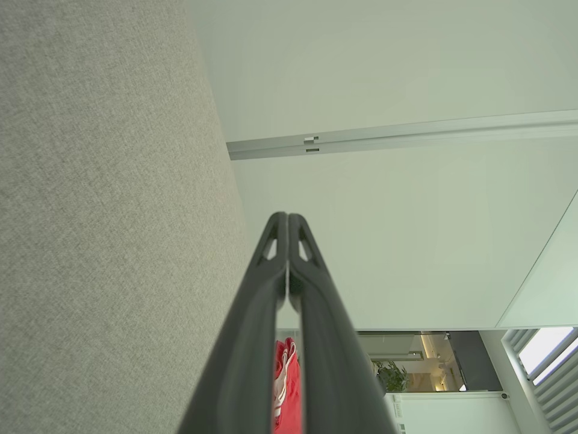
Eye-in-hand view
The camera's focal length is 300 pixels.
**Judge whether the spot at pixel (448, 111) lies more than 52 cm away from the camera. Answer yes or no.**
Yes

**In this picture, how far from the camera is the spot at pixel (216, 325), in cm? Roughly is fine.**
32 cm

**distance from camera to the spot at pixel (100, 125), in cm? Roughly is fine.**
16 cm

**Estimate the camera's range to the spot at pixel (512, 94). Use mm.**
662 mm

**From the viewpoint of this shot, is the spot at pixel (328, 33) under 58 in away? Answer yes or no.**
Yes

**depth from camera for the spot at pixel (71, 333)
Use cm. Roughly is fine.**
15 cm

